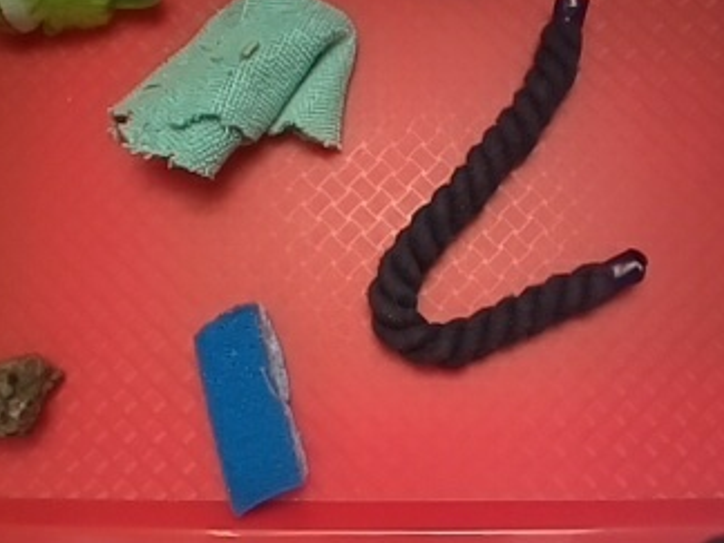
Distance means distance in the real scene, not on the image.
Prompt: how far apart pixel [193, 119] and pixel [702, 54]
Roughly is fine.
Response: 20 cm

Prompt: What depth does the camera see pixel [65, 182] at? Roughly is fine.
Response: Estimated at 29 cm.

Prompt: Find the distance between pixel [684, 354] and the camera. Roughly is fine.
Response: The camera is 27 cm from pixel [684, 354].

